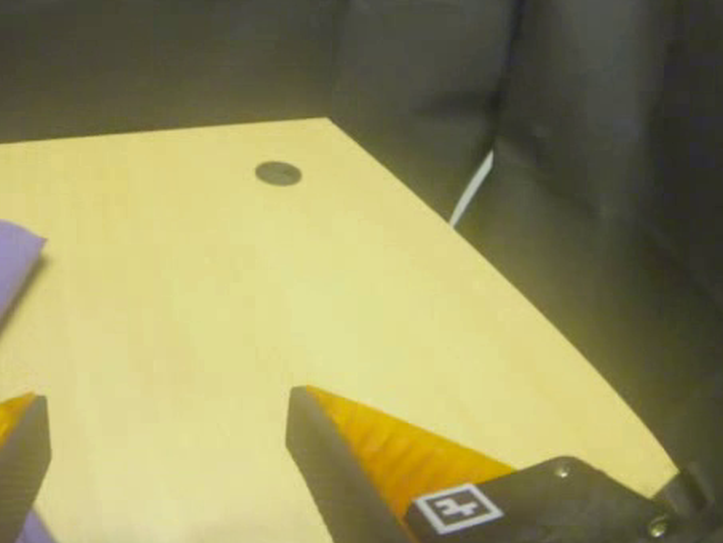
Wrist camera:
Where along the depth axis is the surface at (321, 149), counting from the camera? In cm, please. Approximately 62.6 cm
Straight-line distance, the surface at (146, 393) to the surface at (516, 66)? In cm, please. Approximately 64.8 cm
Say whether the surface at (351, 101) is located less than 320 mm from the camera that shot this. No
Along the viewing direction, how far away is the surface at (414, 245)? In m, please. Approximately 0.494 m
